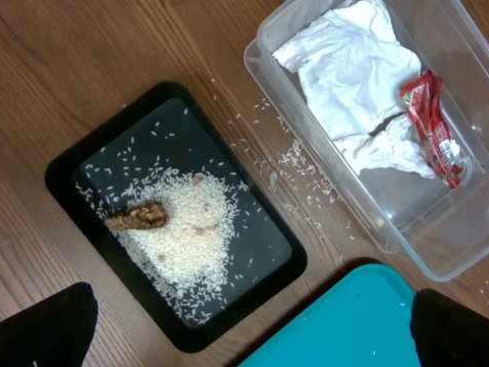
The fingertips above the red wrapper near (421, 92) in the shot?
no

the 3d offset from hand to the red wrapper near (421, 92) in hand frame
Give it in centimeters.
right: 19.0, up: 0.1 and forward: 31.9

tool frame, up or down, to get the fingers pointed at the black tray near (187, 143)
down

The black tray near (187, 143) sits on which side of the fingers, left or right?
left

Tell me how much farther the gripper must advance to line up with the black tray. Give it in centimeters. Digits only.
31.0

